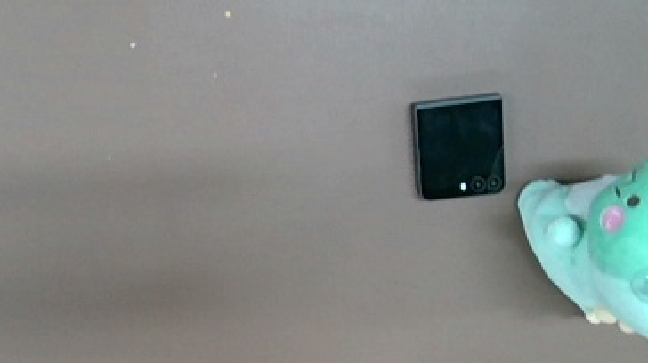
### Is the black phone more than 0.03 meters wide, edge to edge? Yes or no?
Yes.

### Find the distance between the black phone and the camera. (in m)
0.562 meters.

